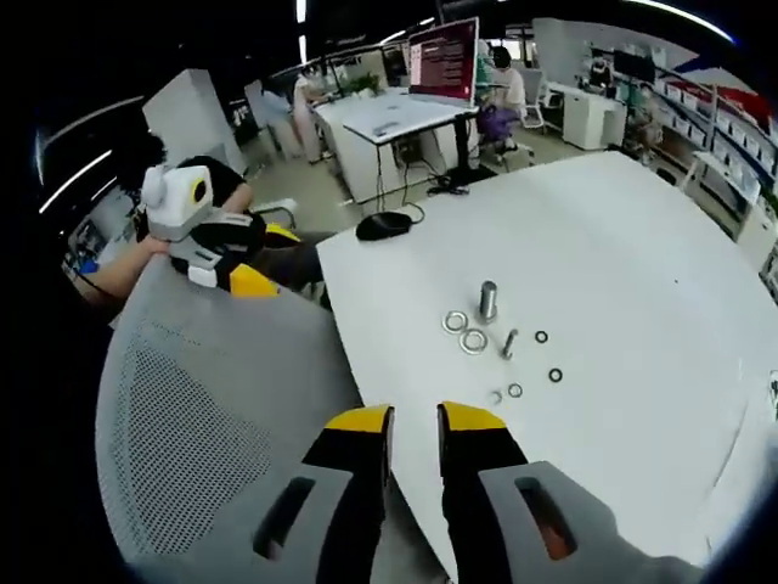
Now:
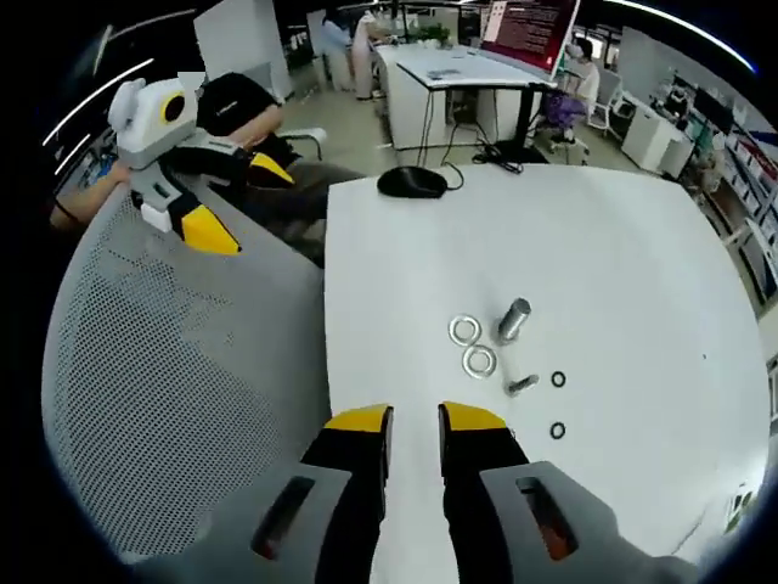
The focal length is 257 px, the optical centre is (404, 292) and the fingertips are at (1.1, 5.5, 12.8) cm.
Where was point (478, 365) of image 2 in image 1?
[473, 344]
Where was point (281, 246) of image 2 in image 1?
[293, 296]
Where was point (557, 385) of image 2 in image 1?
[541, 341]
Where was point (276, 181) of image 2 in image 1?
[286, 242]
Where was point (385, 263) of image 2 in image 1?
[380, 291]
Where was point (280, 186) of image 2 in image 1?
[289, 246]
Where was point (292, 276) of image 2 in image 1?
[307, 319]
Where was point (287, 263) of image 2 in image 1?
[301, 308]
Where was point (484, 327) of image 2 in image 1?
[469, 316]
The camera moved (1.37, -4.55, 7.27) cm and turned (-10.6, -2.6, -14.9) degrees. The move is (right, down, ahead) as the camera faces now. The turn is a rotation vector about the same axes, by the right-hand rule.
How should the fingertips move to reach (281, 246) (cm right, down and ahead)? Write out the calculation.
In image 1: (293, 296)
Lens distortion: too large to triangulate
Estimated depth ≈ 28.9 cm
Right of the camera ≈ -15.3 cm
Down from the camera ≈ -5.7 cm
Offset = (right, down, depth) - fingertips = (-15.3, -5.7, 28.9) - (1.1, 5.5, 12.8) = (-16.4, -11.2, 16.1) cm
Would closing now pinch that exact spot? no
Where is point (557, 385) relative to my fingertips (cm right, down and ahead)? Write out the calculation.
In image 1: (541, 341)
Lens distortion: too large to triangulate
Estimated depth ≈ 22.9 cm
Right of the camera ≈ 16.4 cm
Down from the camera ≈ 10.0 cm
Offset = (right, down, depth) - fingertips = (16.4, 10.0, 22.9) - (1.1, 5.5, 12.8) = (15.3, 4.5, 10.1) cm
Would closing now pinch that exact spot? no
